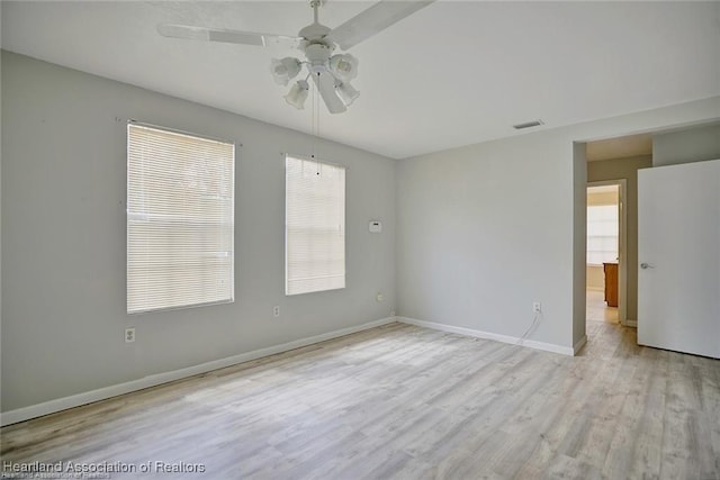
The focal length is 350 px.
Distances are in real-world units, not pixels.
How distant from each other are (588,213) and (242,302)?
9.20 metres

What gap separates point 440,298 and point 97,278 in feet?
13.2

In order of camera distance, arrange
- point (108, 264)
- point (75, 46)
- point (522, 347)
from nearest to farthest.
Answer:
point (75, 46) < point (108, 264) < point (522, 347)

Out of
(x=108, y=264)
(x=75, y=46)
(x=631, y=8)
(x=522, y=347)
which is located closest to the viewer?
(x=631, y=8)

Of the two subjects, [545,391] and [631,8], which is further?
[545,391]

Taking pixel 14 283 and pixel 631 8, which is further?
pixel 14 283

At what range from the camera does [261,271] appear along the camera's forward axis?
3.86 m

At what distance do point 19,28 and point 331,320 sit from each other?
3.82 metres

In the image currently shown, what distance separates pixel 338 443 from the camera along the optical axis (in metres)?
2.22

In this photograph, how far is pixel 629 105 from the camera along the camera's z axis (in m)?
3.36

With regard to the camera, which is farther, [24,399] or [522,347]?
[522,347]

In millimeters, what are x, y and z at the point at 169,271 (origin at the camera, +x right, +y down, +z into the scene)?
(-1723, 285, 3172)

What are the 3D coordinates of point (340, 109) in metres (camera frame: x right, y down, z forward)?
(-0.12, -0.81, 2.18)

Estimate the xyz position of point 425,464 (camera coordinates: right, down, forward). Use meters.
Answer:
(0.38, 1.29, 2.01)

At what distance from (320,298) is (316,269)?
1.23ft

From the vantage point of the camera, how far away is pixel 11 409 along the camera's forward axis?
2424mm

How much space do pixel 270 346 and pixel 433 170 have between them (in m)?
3.30

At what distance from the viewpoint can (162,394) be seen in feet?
9.58

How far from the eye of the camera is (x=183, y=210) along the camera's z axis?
3.27 m

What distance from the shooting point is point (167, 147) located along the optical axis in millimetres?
3186

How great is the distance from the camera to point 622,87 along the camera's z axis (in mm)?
2969

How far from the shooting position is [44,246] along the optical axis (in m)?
2.57

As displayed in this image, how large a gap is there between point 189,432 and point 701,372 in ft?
14.8
